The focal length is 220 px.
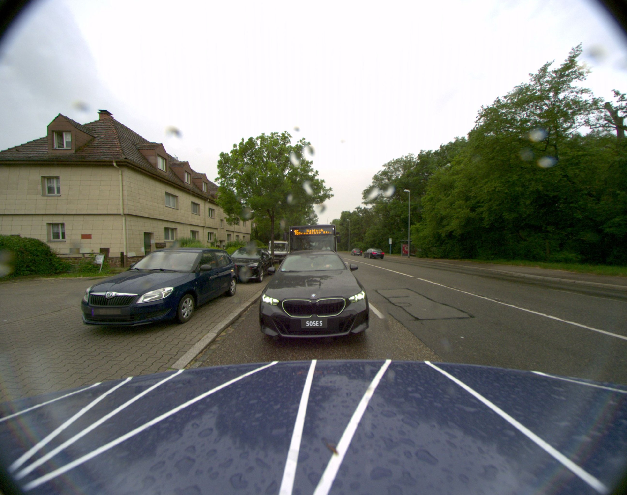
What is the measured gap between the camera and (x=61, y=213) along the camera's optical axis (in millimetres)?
12619

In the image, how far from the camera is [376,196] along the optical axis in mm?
50307

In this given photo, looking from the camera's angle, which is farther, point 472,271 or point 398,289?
point 472,271

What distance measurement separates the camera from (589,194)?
13.2 metres

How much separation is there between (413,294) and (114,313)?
7599mm

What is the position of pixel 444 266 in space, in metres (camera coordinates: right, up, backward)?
(11.24, -1.44, -19.12)

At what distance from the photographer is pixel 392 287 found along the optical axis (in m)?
8.68

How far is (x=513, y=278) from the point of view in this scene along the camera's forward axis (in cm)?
1146

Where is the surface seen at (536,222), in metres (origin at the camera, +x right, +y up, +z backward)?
(15.31, 1.87, -15.23)

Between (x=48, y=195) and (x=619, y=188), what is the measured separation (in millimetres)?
32415

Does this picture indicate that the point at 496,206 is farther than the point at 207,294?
Yes

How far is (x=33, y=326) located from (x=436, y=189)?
1265 inches

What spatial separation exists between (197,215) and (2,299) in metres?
15.2

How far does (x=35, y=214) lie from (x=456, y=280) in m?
23.0

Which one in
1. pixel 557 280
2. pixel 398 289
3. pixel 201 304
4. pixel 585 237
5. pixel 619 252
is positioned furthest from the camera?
pixel 585 237

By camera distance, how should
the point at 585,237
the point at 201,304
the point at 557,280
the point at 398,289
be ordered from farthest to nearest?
the point at 585,237
the point at 557,280
the point at 398,289
the point at 201,304

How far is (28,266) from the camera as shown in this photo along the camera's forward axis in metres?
10.4

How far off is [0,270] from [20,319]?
8495 millimetres

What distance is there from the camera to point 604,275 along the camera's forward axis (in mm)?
11016

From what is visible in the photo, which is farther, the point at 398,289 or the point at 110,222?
the point at 110,222

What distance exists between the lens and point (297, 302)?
3.43 m

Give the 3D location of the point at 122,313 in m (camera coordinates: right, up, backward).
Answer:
(-3.03, -1.00, -3.46)

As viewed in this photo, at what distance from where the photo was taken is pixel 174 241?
17916 mm
